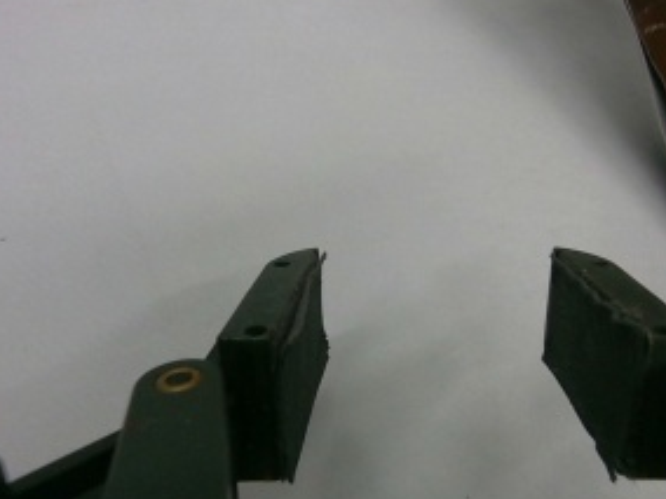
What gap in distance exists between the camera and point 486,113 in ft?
0.60

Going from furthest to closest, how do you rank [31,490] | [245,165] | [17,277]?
[245,165]
[17,277]
[31,490]

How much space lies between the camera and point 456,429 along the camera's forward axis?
0.12m

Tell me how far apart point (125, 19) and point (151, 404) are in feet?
0.55

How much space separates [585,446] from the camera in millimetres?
118

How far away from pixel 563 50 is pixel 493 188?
0.10 m

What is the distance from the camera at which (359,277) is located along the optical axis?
0.453ft

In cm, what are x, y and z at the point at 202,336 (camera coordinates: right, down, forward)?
(-3.0, 2.0, 12.4)

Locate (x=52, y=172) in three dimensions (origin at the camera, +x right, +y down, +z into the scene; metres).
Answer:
(-0.074, -0.021, 0.146)

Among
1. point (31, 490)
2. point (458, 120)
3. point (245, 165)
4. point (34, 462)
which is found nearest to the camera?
point (31, 490)

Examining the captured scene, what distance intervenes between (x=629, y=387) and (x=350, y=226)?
93mm

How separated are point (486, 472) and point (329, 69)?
143 mm

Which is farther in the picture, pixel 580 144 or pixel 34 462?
pixel 580 144

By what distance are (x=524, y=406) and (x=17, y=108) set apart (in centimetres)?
16.2

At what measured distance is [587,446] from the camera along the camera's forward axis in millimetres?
118

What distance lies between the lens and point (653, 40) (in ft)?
0.51

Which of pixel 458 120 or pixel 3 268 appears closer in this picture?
pixel 3 268

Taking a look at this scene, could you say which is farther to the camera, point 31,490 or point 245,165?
point 245,165

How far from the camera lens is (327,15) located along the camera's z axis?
8.10 inches

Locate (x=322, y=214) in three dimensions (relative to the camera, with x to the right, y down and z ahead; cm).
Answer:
(-0.3, -1.0, 14.8)

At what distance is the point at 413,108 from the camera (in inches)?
7.09

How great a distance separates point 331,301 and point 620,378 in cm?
7.7

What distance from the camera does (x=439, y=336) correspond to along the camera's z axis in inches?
5.14
